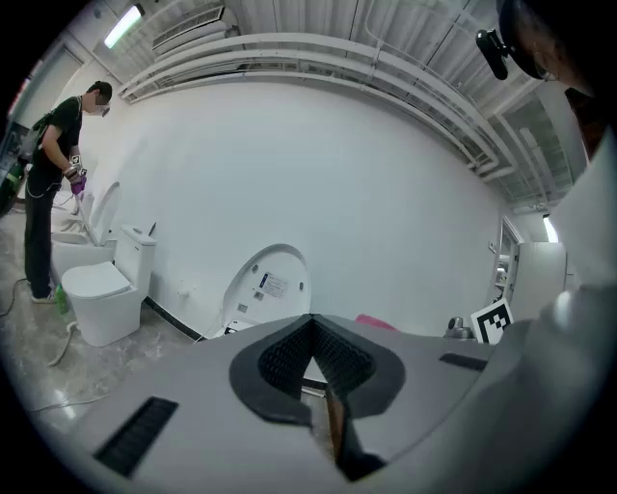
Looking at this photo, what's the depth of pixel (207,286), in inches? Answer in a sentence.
Looking through the camera, pixel (207,286) is about 35.6 in away.
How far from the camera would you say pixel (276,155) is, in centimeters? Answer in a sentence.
The distance between the lens and pixel (276,155) is 95.1 cm.
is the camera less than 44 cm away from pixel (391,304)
no
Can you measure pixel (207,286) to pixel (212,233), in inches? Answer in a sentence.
The straight-line distance between pixel (207,286) and pixel (212,233) is 15.1 in.
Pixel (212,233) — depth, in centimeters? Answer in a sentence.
Pixel (212,233) lies at roughly 92.5 cm from the camera.
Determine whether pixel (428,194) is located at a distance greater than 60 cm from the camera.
yes
